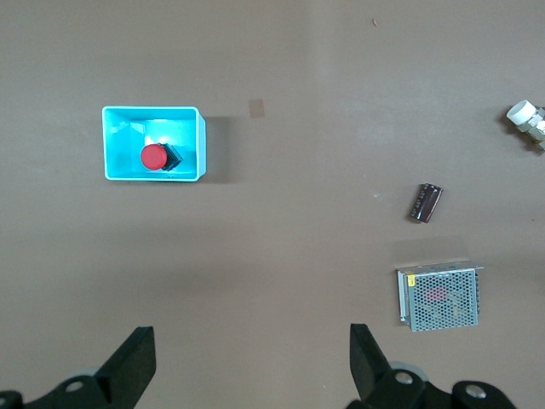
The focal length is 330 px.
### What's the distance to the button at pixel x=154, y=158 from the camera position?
~47.9 cm

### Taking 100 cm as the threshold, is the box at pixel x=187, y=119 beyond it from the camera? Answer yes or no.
no

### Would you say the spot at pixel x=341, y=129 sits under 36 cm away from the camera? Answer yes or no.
no

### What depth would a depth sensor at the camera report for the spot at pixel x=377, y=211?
~55.7 cm

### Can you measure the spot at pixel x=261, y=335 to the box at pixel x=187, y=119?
~39.6 cm

